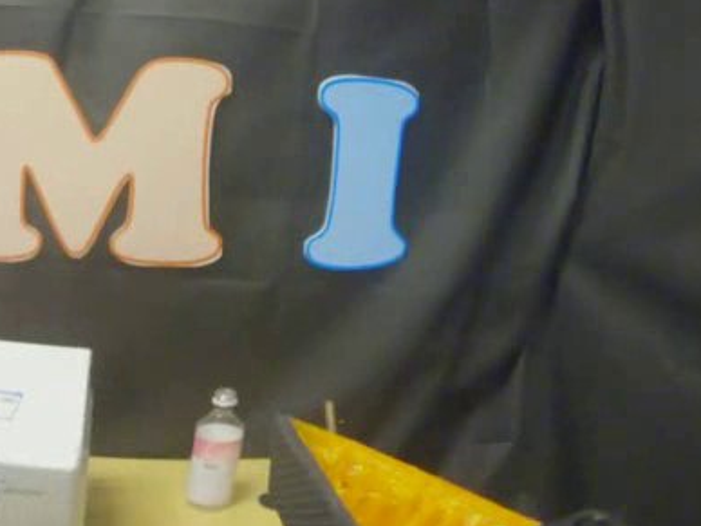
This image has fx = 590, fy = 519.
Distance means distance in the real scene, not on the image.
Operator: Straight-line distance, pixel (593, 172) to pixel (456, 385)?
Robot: roughly 47.5 centimeters
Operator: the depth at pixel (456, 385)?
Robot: The depth is 99.7 centimeters.
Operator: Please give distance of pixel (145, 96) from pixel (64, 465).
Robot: Around 56.9 centimeters.
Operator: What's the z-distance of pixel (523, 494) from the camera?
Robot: 100.9 centimeters from the camera.
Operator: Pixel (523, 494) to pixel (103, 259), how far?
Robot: That's roughly 90.7 centimeters.
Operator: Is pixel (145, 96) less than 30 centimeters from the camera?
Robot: No.
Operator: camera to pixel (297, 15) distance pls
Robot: That's 79.1 centimeters.
